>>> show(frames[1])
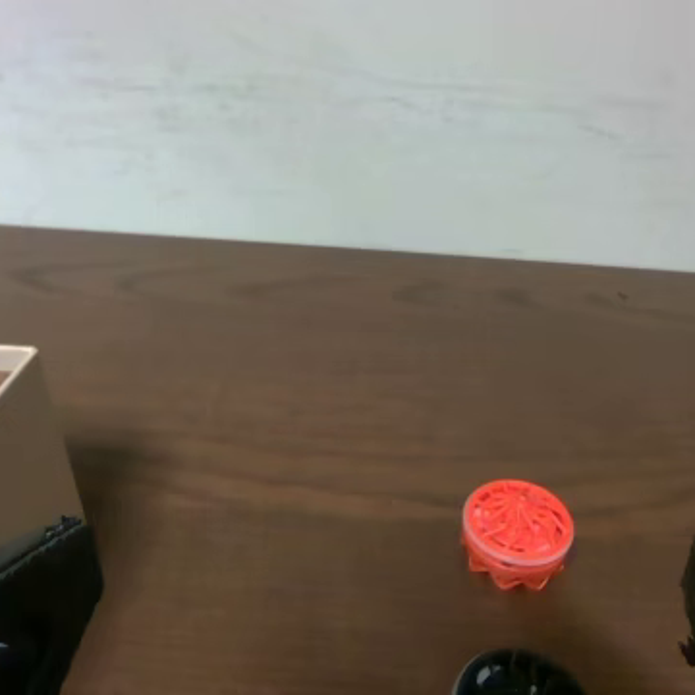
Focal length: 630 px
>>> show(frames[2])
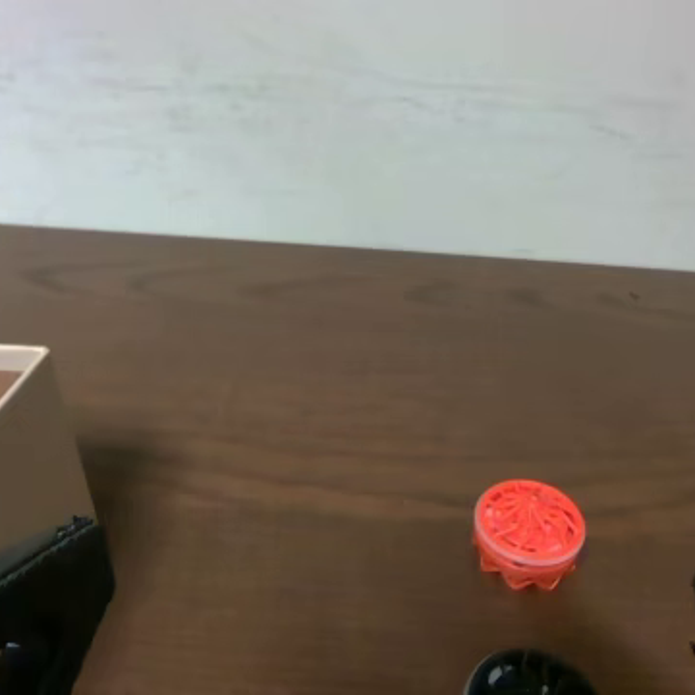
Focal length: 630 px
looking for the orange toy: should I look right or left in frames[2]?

right

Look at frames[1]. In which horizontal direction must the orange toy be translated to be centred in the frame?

left

